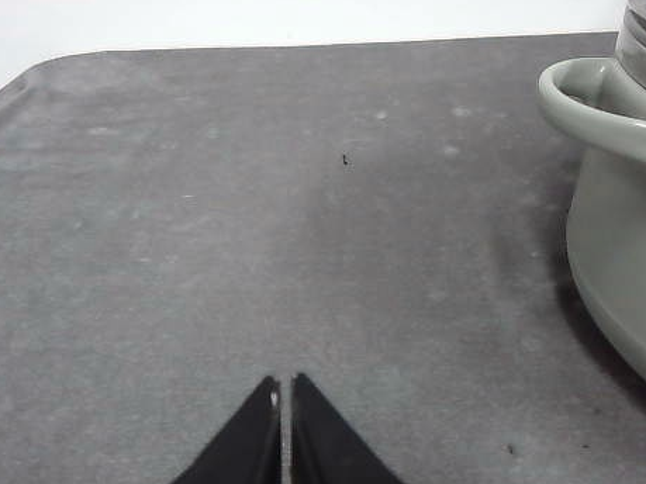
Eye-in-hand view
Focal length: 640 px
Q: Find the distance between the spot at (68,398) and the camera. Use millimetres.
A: The spot at (68,398) sits about 285 millimetres away.
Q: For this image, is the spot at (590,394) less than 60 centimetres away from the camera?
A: Yep
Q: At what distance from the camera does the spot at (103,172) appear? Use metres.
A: 0.476 metres from the camera.
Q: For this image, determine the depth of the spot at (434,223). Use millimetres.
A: 397 millimetres.
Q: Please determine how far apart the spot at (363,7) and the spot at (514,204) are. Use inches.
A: My estimate is 14.8 inches.
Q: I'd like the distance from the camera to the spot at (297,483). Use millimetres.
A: Depth: 107 millimetres.
